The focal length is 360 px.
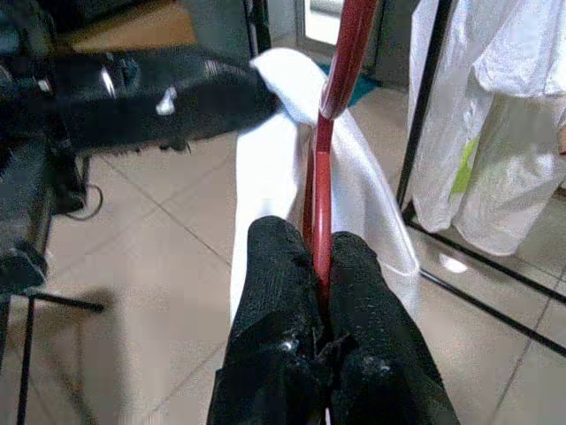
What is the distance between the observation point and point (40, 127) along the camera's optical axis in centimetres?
11.0

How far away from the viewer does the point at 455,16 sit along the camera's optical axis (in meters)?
0.616

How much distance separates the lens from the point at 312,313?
63 mm

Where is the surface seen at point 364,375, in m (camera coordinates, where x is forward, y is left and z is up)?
(0.055, -0.013, -0.026)

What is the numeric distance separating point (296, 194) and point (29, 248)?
0.075 meters

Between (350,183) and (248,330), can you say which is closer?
(248,330)

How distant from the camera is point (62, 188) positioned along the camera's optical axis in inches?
4.67

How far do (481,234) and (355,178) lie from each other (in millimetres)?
773

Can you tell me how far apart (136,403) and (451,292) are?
2.667 ft

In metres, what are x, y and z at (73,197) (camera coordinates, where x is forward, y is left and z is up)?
(0.124, 0.073, 0.004)

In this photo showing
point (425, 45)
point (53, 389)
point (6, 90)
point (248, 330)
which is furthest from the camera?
point (53, 389)

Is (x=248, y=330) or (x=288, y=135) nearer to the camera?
(x=248, y=330)

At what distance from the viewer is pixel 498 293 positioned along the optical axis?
90.5 cm

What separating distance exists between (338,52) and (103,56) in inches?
3.05

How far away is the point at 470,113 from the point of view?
0.601 metres

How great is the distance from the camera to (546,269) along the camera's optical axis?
939mm

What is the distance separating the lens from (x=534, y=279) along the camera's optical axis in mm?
922

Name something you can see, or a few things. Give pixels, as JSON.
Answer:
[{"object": "red hanger", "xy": [329, 133]}]
